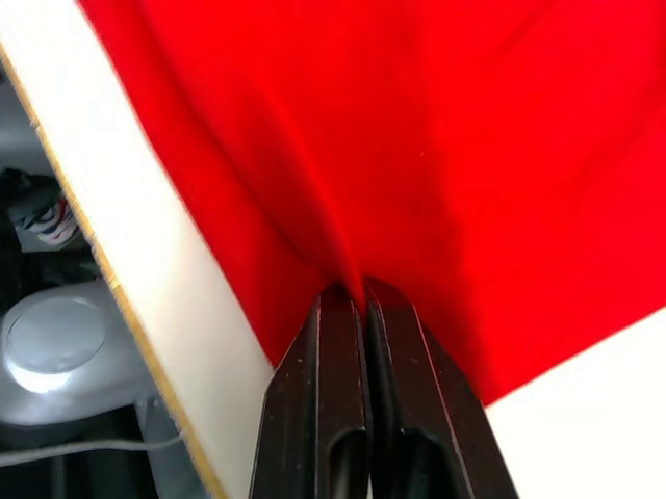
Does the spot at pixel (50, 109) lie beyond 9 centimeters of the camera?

Yes.

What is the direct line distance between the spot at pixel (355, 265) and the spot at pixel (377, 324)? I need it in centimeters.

Approximately 2.0 centimeters.

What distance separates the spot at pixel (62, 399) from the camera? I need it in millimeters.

Around 307 millimeters.

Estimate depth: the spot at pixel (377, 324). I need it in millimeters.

It's 71 millimeters away.

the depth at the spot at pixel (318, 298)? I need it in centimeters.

Approximately 8.0 centimeters.

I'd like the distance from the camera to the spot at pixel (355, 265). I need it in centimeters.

Close to 8.8 centimeters.

